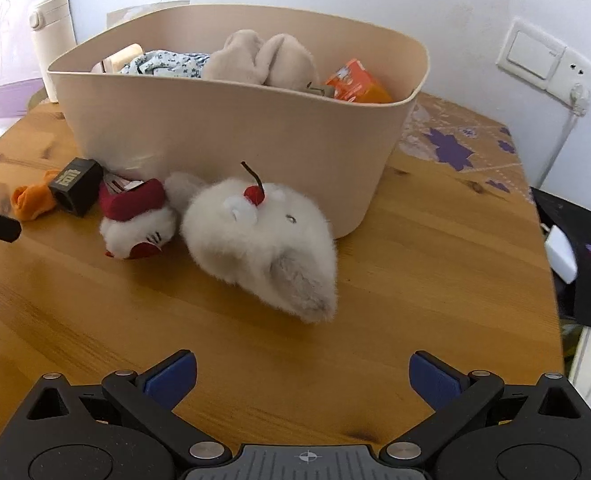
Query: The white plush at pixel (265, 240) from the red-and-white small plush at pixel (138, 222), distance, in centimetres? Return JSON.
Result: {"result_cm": 8.7}
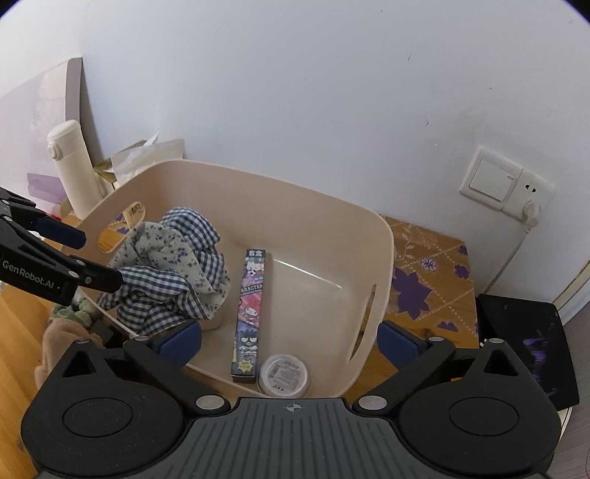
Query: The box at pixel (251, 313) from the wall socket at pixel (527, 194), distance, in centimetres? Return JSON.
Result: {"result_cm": 45.1}
